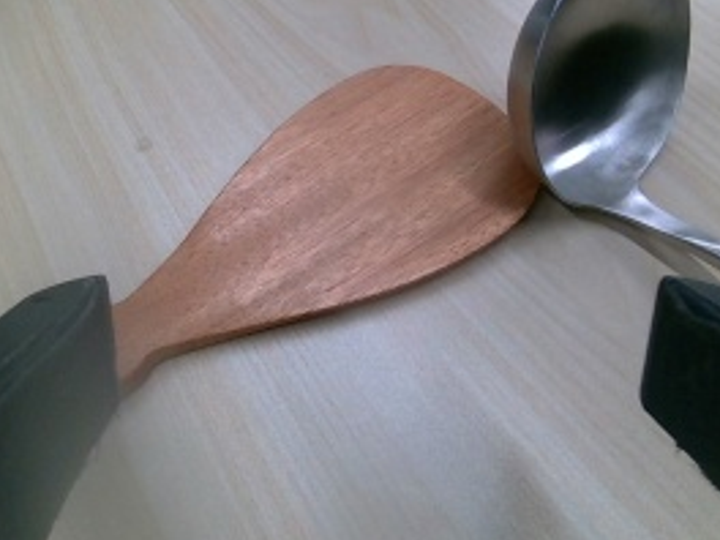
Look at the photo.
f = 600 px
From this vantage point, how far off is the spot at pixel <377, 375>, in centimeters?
15.4 centimeters
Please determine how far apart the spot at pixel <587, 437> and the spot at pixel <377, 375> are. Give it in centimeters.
5.3 centimeters
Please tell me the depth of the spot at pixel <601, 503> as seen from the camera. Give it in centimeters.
13.9 centimeters
